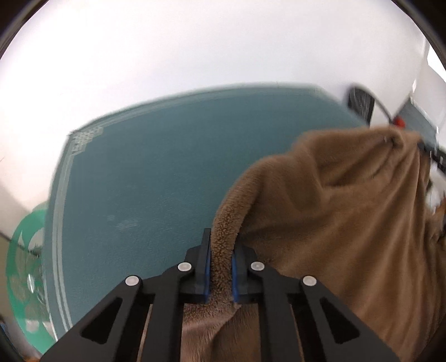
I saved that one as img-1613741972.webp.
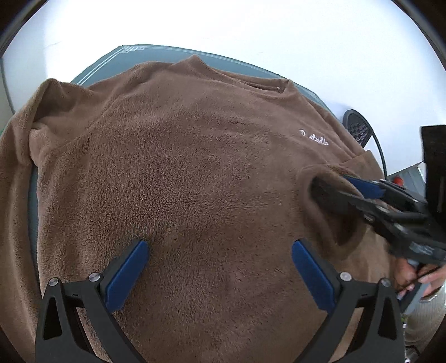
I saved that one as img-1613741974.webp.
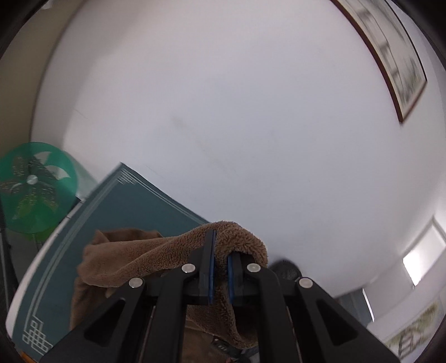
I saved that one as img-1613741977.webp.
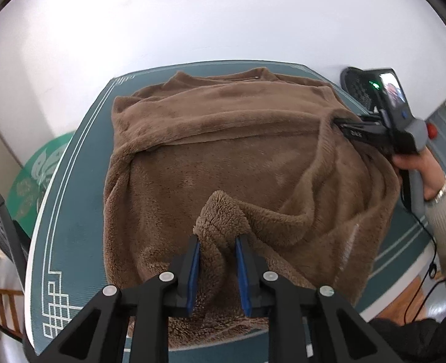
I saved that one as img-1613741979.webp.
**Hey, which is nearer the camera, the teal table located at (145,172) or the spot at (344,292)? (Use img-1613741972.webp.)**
the spot at (344,292)

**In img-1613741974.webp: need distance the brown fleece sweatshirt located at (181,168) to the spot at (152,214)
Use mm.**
about 47 mm

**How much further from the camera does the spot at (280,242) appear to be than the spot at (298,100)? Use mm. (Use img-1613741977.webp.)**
about 400 mm

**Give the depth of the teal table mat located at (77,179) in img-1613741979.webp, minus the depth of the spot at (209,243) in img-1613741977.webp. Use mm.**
123 mm

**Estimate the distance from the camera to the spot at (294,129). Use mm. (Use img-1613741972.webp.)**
about 299 mm

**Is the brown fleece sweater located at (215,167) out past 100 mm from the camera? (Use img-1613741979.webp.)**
yes

